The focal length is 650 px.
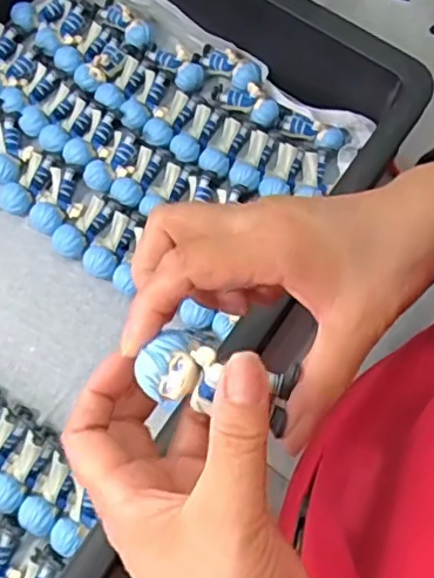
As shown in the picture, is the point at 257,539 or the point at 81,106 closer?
the point at 257,539

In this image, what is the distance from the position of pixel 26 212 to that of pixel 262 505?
39.0 cm

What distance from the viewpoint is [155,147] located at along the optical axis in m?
0.56

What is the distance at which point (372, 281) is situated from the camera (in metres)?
0.26

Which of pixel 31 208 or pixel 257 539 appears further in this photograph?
pixel 31 208

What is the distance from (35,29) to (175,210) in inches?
16.41

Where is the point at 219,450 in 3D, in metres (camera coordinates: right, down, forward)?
(0.001, 0.054, 0.228)

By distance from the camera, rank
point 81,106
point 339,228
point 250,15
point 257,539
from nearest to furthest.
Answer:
point 257,539, point 339,228, point 250,15, point 81,106

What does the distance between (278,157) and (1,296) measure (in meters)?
0.26

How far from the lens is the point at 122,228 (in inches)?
20.72

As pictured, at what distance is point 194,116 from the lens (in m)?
0.57

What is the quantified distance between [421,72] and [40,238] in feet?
1.09

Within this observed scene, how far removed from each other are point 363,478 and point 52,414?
0.29 meters

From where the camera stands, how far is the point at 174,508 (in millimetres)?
232

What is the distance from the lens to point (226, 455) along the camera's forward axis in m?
0.23

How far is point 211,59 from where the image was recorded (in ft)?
1.85

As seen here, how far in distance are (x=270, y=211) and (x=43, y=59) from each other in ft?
1.34

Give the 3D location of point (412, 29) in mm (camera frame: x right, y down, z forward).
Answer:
(184, -244, 581)

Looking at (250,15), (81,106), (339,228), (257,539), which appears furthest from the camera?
(81,106)

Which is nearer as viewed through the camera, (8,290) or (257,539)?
(257,539)

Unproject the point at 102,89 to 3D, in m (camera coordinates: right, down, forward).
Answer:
(-0.100, -0.176, 0.566)

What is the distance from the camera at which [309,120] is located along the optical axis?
1.782ft

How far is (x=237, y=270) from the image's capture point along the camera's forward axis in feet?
0.82
